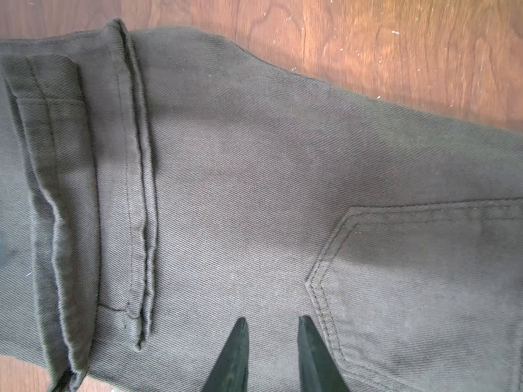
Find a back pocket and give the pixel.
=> (455, 283)
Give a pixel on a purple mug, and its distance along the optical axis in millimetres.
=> I can't find the purple mug in this picture.
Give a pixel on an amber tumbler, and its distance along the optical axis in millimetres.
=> I can't tell, because I don't see any amber tumbler.
